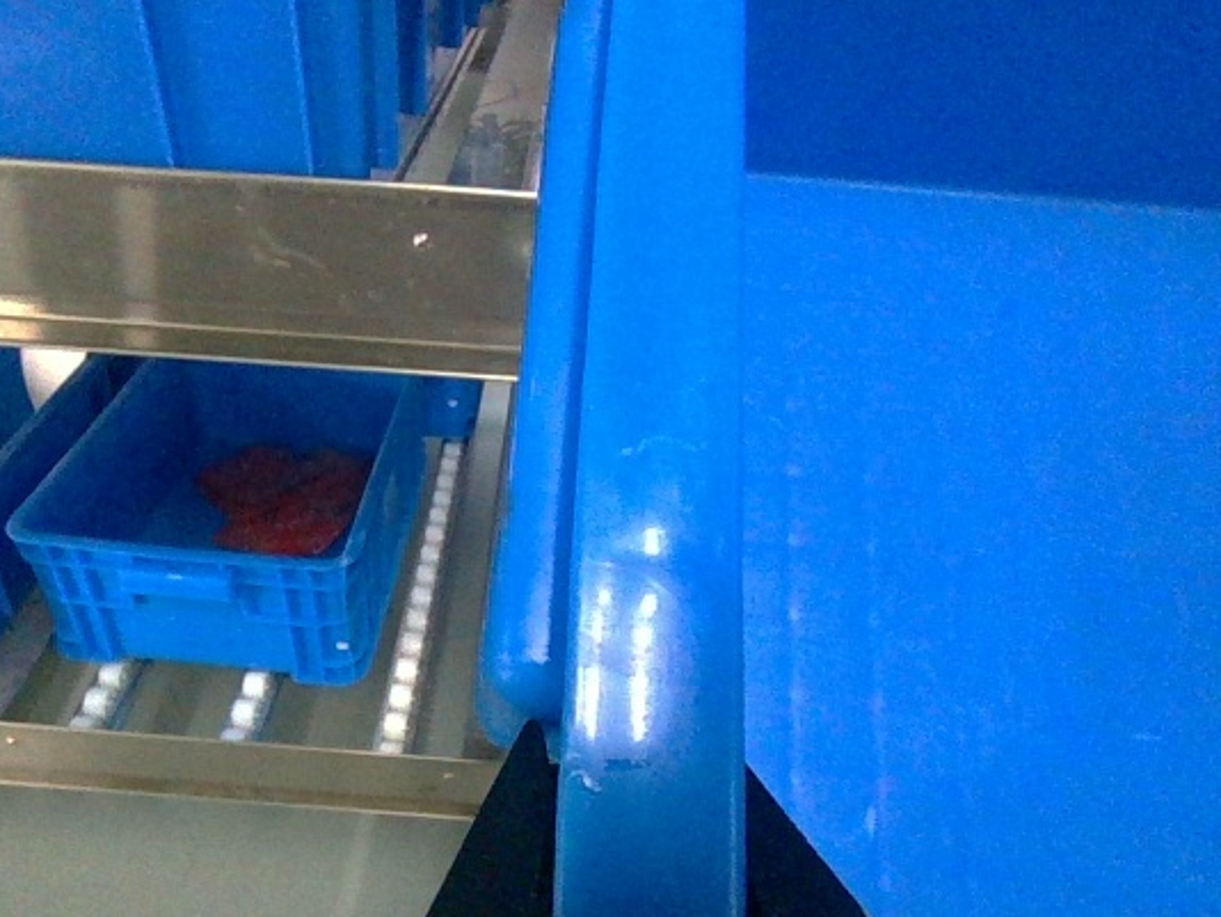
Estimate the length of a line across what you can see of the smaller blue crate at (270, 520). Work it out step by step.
Real size ~ 34.5 cm
Edges: (33, 496), (406, 535)
Size in the image = sqrt((406 - 33)**2 + (535 - 496)**2) = 375 px
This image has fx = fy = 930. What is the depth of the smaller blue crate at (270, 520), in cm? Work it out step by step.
Depth = focal length * real size / size in the image = 930 * 34.5 / 375 = 85.6 cm
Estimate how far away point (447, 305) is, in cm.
45.3
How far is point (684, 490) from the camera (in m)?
0.08
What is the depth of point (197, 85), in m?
0.39
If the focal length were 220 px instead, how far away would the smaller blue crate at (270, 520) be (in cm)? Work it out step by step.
Depth = focal length * real size / size in the image = 220 * 34.5 / 375 = 20.2 cm
